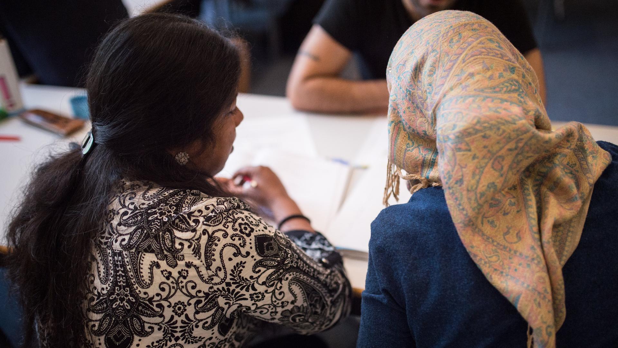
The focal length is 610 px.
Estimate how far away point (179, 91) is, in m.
0.903
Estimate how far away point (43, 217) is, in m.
0.949
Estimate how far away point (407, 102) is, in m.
0.846
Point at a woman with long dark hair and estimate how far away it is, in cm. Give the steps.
Pixel: (164, 212)
Endpoints: (117, 26), (199, 345)
Apparent size = √((199 - 117)² + (345 - 26)²) = 329 px
Physical size ≈ 50.0 cm
Depth = focal length · physical size / apparent size = 610 · 50.0 / 329 = 92.7 cm
